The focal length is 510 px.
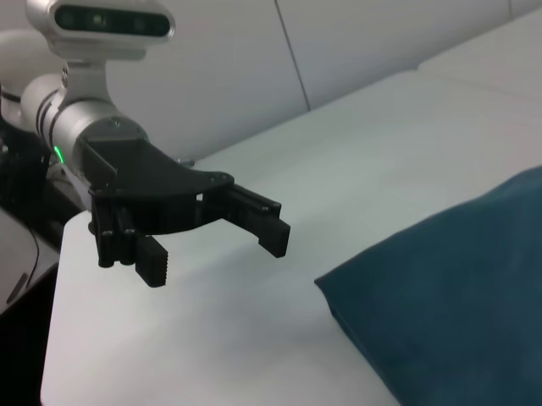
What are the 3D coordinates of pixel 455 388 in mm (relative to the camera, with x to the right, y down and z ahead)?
(104, 107, 301)

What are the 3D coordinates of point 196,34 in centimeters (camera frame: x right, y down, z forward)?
(-12.0, -25.8, 77.6)

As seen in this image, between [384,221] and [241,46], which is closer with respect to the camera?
[384,221]

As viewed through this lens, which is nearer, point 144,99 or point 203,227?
point 203,227

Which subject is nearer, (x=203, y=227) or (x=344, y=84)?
(x=203, y=227)

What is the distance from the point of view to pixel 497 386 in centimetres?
29.2

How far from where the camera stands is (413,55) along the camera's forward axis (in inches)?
35.07

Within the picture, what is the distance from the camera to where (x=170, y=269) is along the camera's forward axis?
0.544m

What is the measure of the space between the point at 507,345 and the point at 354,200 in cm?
25.3

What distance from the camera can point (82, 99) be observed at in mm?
371

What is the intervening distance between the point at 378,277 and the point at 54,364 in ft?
0.982

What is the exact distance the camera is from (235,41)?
797 mm

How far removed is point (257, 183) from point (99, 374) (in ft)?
1.018

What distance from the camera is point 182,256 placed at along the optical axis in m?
0.559

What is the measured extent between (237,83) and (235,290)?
1.471 feet

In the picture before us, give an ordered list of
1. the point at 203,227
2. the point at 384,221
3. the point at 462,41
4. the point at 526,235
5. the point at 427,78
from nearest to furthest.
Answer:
1. the point at 526,235
2. the point at 384,221
3. the point at 203,227
4. the point at 427,78
5. the point at 462,41

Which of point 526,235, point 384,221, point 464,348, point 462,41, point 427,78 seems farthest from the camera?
point 462,41

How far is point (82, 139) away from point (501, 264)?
30.7 cm

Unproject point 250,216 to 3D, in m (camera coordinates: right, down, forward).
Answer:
(-0.015, 0.007, 0.311)

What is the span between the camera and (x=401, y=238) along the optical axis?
43.7 centimetres

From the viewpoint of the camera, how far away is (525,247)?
0.383m

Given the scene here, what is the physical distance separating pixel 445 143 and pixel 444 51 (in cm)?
38.6

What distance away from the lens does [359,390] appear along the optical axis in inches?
13.05
